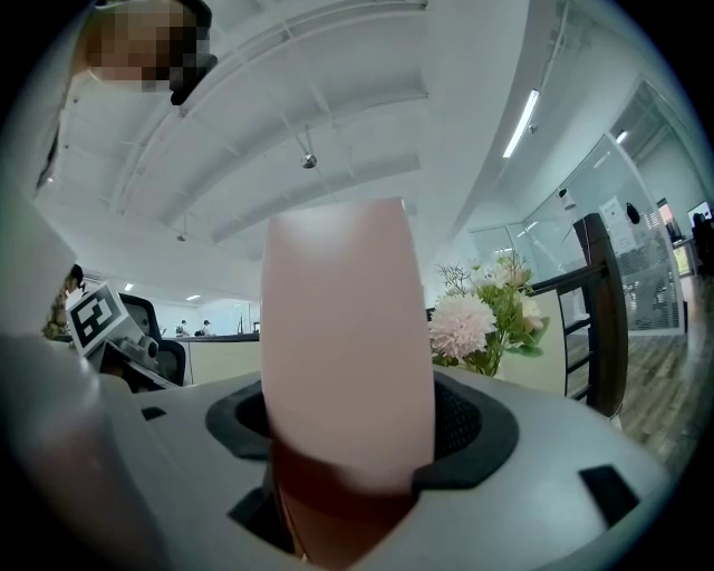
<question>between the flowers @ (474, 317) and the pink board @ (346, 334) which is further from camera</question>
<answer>the flowers</answer>
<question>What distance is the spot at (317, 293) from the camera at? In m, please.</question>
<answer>roughly 0.080m</answer>
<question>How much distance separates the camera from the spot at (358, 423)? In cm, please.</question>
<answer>roughly 6.5cm</answer>
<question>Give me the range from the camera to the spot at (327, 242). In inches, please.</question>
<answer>roughly 3.4in</answer>
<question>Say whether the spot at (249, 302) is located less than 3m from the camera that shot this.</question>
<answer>nope</answer>
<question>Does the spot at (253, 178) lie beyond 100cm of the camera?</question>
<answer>yep</answer>
